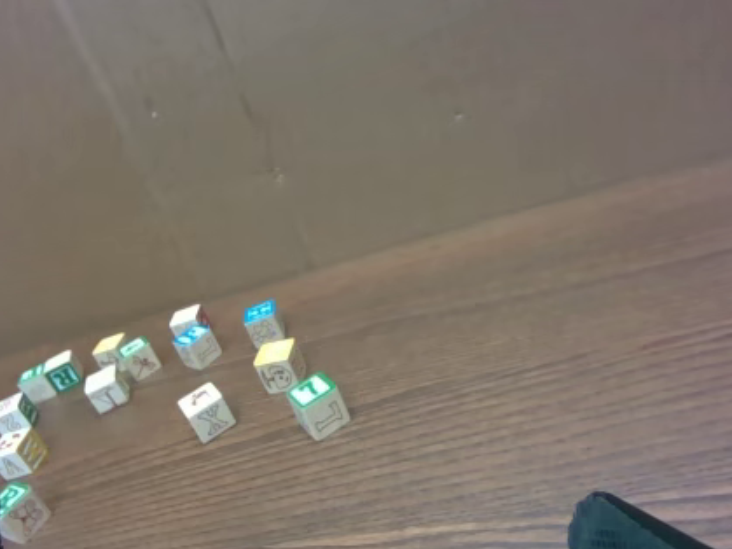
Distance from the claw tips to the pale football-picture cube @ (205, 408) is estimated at three hundred forty-seven millimetres.
